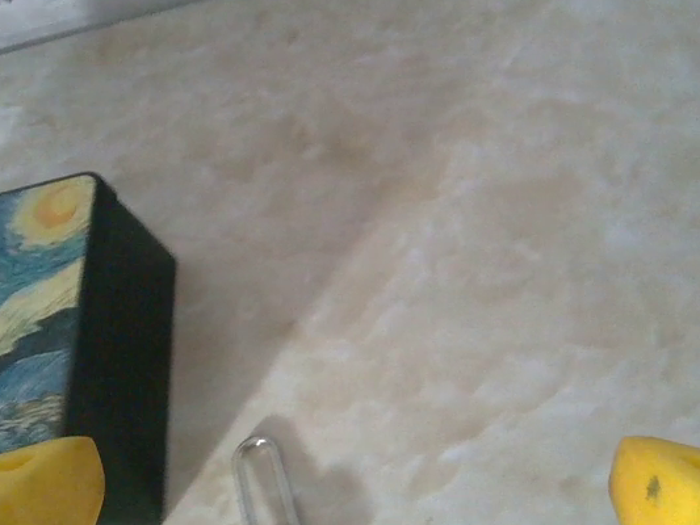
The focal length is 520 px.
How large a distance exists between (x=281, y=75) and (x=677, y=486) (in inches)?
15.54

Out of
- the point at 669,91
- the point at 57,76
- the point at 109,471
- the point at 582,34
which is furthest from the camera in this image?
the point at 57,76

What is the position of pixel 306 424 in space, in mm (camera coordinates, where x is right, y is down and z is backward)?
(-23, 86, -272)

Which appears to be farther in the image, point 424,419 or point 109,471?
point 424,419

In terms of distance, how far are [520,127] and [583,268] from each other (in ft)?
0.355

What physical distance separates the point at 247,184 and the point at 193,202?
40 mm

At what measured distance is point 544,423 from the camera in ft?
0.814

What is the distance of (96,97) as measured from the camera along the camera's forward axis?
446mm

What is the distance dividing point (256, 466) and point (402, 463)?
76mm

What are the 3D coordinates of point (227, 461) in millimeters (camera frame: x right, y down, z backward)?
(-64, 105, -271)

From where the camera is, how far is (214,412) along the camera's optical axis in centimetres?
28.6

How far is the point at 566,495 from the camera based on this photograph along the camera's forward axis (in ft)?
0.758

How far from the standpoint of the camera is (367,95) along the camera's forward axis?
381mm

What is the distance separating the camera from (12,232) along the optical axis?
0.265 m

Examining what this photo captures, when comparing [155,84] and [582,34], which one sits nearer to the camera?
[582,34]

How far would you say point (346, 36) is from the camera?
0.418m

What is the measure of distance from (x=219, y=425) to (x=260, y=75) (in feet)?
0.902

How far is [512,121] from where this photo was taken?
0.341m

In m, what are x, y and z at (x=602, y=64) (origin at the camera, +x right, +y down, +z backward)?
(0.172, -0.135, -0.350)

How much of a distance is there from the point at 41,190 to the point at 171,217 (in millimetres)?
96

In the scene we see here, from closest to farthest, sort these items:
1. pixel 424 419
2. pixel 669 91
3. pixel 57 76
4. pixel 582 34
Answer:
pixel 424 419 < pixel 669 91 < pixel 582 34 < pixel 57 76

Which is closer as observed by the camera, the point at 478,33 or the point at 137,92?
the point at 478,33

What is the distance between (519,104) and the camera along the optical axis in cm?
34.8
